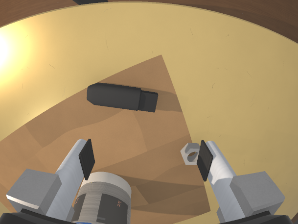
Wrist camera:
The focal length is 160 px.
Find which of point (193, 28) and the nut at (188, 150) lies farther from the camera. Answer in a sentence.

Seen from the camera, of point (193, 28) and the nut at (188, 150) the further one is the nut at (188, 150).

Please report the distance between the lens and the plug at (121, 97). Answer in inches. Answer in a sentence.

Measured from the camera, the plug at (121, 97) is 4.4in away.

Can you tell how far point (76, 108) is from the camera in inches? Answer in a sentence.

From the lens, point (76, 108) is about 5.1in away.

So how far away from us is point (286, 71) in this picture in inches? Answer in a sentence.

Point (286, 71) sits 4.9in from the camera.

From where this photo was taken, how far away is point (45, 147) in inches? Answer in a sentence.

From the viewpoint of this photo, point (45, 147) is 5.6in away.

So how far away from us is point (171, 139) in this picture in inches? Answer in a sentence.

The z-distance from the camera to point (171, 139) is 5.7in.

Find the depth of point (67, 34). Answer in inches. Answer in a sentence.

By my estimate, point (67, 34) is 4.2in from the camera.

